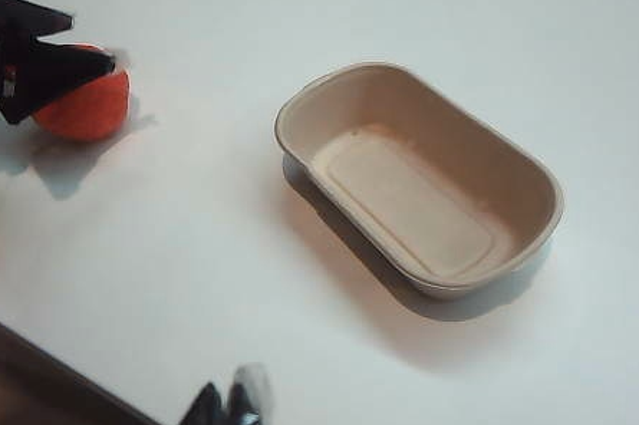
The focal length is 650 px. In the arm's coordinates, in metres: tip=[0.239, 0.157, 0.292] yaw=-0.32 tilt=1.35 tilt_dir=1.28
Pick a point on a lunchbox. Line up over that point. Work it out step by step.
Lunchbox: at (547, 191)
Going straight down, the gripper lands: below the image
Error right in the image ≈ 0.131 m
Error up in the image ≈ 0.216 m
Image right, in the arm's axes = (cos(yaw), sin(yaw)) = (cos(-0.32), sin(-0.32)) = (0.949, -0.315)
Image up, in the arm's axes = (-sin(yaw), cos(yaw)) = (0.315, 0.949)
Move = error right * image right + error up * image up = 0.131 * (0.949, -0.315) + 0.216 * (0.315, 0.949) = (0.192, 0.164) m
Target = tip + move = (0.239, 0.157) + (0.192, 0.164) = (0.431, 0.321) m
Distance to move = sqrt(0.192^2 + 0.164^2) = 0.253 m
Lined up before the move (within 0.02 m)? 0.253 >= 0.02, so no
